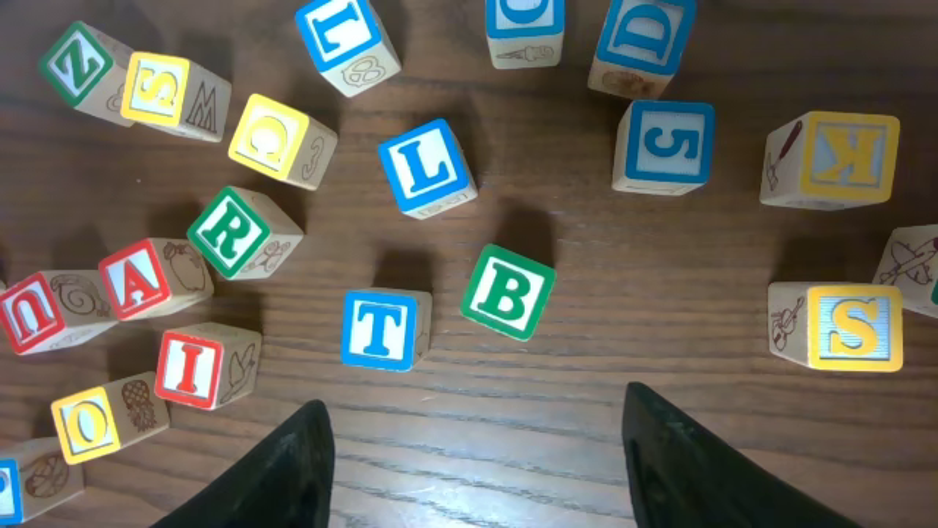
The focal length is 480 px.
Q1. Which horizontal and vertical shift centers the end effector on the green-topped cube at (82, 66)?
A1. left 0.174 m and up 0.063 m

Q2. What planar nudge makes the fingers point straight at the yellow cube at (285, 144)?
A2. left 0.076 m and up 0.034 m

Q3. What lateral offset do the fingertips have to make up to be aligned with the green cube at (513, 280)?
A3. right 0.018 m

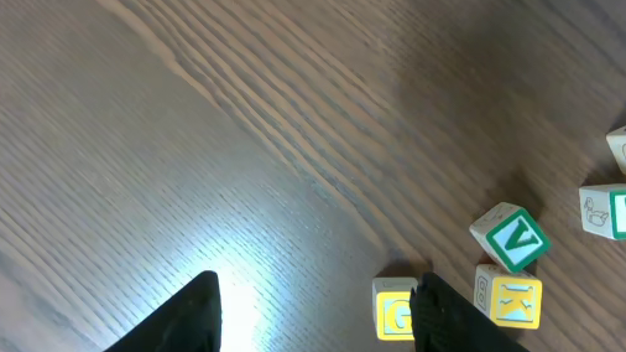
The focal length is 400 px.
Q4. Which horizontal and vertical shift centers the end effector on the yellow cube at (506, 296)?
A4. right 0.119 m and down 0.114 m

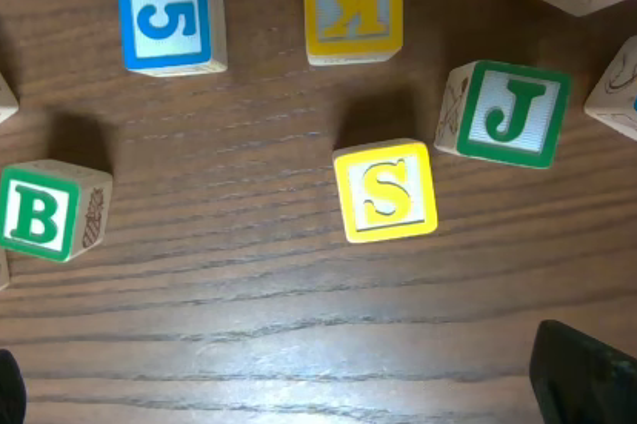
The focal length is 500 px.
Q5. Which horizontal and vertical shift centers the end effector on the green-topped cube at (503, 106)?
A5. right 0.074 m and up 0.033 m

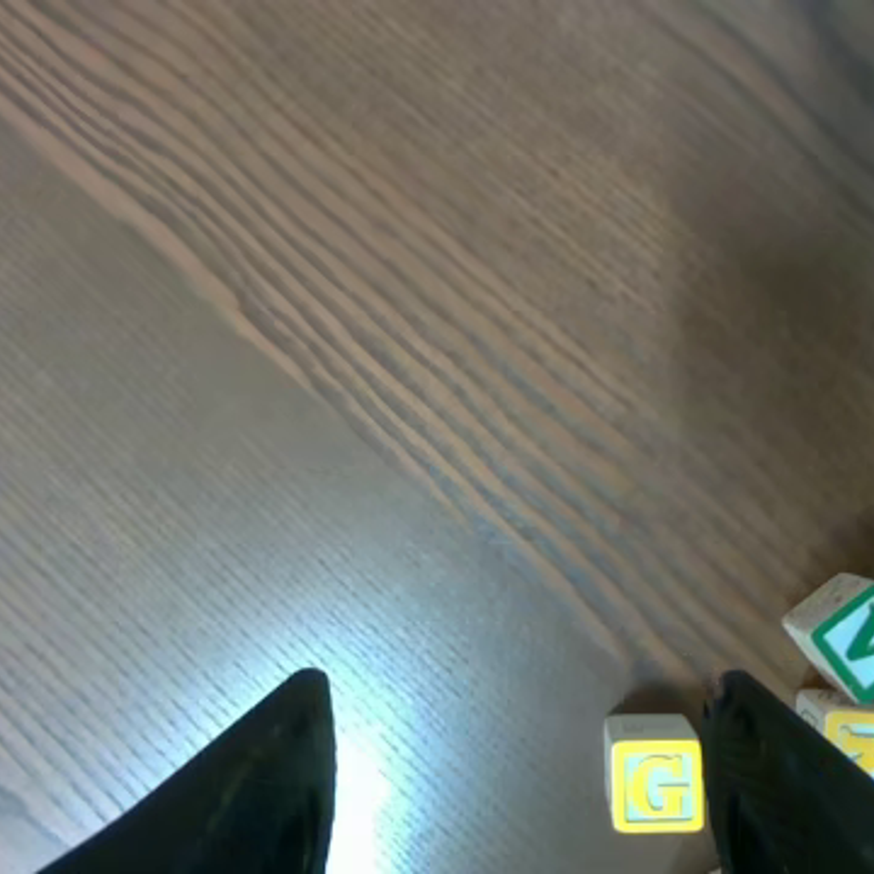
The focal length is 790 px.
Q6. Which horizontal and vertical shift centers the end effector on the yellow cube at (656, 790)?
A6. right 0.048 m and down 0.147 m

